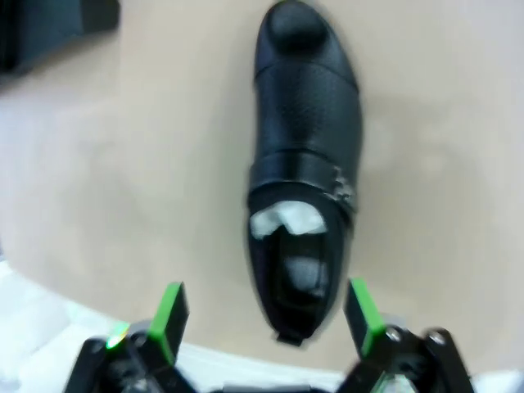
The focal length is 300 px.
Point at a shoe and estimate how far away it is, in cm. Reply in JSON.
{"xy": [303, 164], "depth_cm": 18.6}
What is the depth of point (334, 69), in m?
0.206
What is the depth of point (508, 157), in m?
0.207
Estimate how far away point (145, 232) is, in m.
0.334
